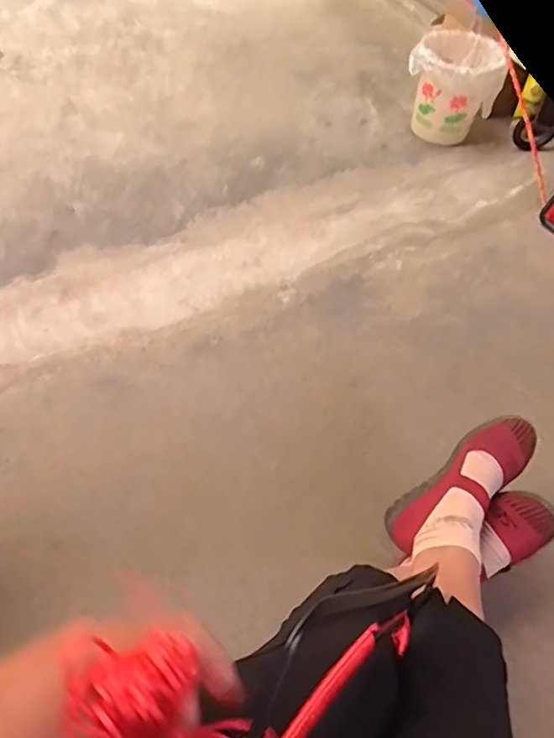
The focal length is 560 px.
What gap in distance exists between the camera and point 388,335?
44.01 inches

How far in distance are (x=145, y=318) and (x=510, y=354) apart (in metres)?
0.730

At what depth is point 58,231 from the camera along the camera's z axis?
130.3cm

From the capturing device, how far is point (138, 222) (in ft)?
4.402

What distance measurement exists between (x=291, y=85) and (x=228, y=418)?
3.860 ft

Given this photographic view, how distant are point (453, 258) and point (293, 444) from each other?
613mm

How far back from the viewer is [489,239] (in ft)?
4.312

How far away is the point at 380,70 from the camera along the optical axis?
5.917 ft

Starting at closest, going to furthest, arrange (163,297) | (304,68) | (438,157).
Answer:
1. (163,297)
2. (438,157)
3. (304,68)

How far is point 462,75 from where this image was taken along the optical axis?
4.597 feet

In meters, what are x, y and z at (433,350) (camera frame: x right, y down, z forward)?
(0.309, -0.037, 1.106)

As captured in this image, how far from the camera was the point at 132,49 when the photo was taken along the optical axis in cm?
182.4

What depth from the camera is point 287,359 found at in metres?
1.081

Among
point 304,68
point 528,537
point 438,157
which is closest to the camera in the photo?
point 528,537

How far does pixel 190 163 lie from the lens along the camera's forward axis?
1473mm

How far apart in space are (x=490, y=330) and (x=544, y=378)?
0.145 m

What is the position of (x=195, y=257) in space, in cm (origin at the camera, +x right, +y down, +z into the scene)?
(-18.5, -25.1, 126.3)

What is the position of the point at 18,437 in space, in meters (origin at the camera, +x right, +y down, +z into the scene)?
(-0.429, 0.113, 0.927)

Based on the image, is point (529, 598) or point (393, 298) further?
point (393, 298)

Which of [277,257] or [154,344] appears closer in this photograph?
[154,344]

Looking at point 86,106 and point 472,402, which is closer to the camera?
point 472,402

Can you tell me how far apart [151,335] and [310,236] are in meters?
0.454

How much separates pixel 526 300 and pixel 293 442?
0.636m
